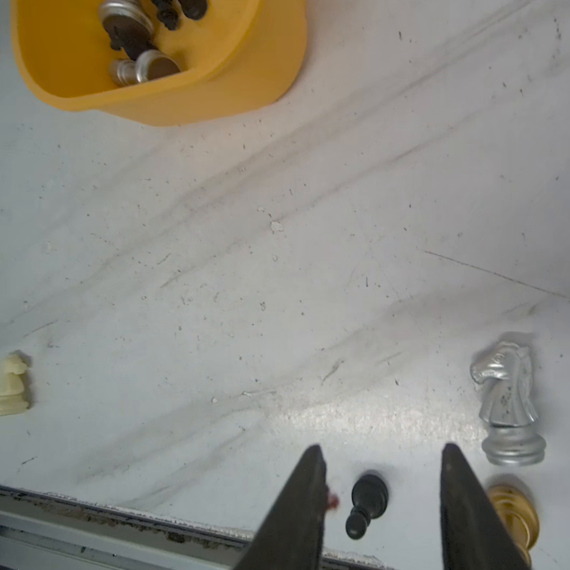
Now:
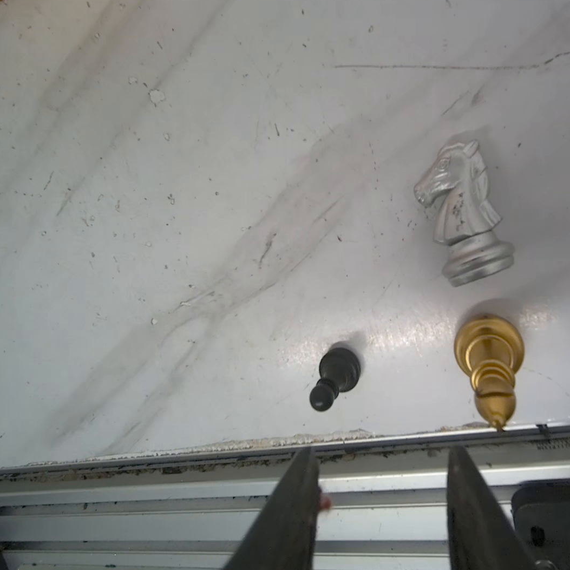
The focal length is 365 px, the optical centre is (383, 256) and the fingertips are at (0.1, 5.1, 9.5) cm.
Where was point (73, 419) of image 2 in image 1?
[108, 463]
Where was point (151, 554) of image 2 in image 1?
out of view
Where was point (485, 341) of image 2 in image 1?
[507, 516]
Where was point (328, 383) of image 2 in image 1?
[363, 512]
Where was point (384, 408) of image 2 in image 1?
[400, 543]
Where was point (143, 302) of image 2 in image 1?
[210, 381]
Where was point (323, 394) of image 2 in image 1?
[358, 523]
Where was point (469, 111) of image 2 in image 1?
[525, 317]
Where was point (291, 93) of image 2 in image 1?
[385, 259]
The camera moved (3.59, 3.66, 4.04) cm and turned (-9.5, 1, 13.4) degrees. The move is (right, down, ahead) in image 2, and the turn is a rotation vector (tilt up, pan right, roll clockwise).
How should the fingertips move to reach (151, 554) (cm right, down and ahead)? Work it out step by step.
Same point in image 1: out of view, so can't triangulate
Estimated depth ≈ 25.4 cm
Right of the camera ≈ -16.2 cm
Down from the camera ≈ 19.4 cm
Offset = (right, down, depth) - fingertips = (-16.2, 19.4, 25.4) - (0.1, 5.1, 9.5) = (-16.3, 14.3, 15.9) cm
Would the fingertips close on that exact spot? no
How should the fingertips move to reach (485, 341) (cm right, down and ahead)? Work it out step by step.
Same point in image 1: (507, 516)
Lens distortion: small, but non-square pixels can throw off triangulation
Estimated depth ≈ 15.0 cm
Right of the camera ≈ 4.2 cm
Down from the camera ≈ 3.3 cm
Offset = (right, down, depth) - fingertips = (4.2, 3.3, 15.0) - (0.1, 5.1, 9.5) = (4.1, -1.8, 5.5) cm
Would the fingertips close on that exact spot? no
